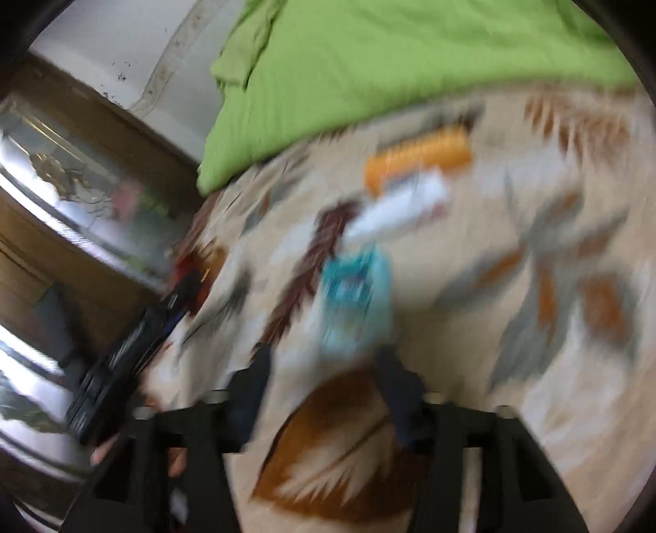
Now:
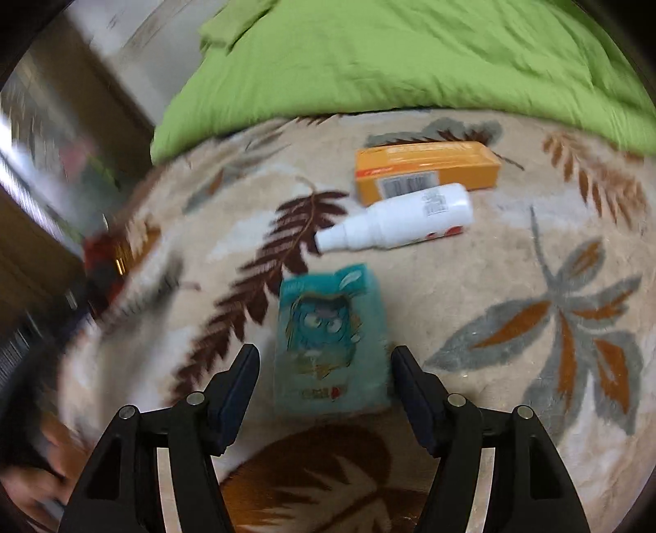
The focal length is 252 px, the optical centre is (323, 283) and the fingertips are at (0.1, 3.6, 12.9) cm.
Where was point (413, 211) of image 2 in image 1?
[403, 200]
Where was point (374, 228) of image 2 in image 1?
[379, 219]
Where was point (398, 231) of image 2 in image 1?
[396, 217]
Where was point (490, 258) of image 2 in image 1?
[471, 224]
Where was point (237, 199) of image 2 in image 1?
[286, 214]
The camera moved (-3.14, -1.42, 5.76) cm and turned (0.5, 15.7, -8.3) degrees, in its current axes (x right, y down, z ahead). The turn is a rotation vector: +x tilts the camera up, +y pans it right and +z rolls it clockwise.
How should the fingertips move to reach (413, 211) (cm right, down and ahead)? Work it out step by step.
Same point in image 1: (403, 200)
Lens distortion: small
With the camera's turn undone = (403, 200) rotated by (-0.5, -15.7, 8.3) degrees = (342, 214)
Disparity in x = 342 - 413 = -71 px
Pixels from centre = 342 - 323 = 19 px
Depth = (focal length * move right - pixels from centre * move ahead) / disparity = (252 * (-3.14) - 19 * 5.76) / (-71) = (-791.28 - 109.44) / (-71) = -900.72 / (-71) = 12.7 cm
Right of the camera ~ 4.9 cm
Down from the camera ~ -3.9 cm
Offset = (right, down, depth) - fingertips = (4.9, -3.9, 12.7) - (0.1, 3.6, 12.9) = (4.8, -7.5, -0.2) cm
Between the fingers? no
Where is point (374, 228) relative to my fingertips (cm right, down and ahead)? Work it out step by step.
Same point in image 1: (379, 219)
Lens distortion: small
With the camera's turn undone = (379, 219) rotated by (-0.5, -15.7, 8.3) degrees = (317, 227)
Disparity in x = 317 - 374 = -57 px
Pixels from centre = 317 - 323 = -6 px
Depth = (focal length * move right - pixels from centre * move ahead) / disparity = (252 * (-3.14) - (-6) * 5.76) / (-57) = (-791.28 - (-34.56)) / (-57) = -756.72 / (-57) = 13.3 cm
Right of the camera = (x - centre x) * depth / focal length = (374 - 323) * 13.3 / 252 = 2.7 cm
Down from the camera = (y - centre y) * depth / focal length = (228 - 283) * 13.3 / 252 = -2.9 cm
Offset = (right, down, depth) - fingertips = (2.7, -2.9, 13.3) - (0.1, 3.6, 12.9) = (2.6, -6.5, 0.4) cm
Between the fingers? no
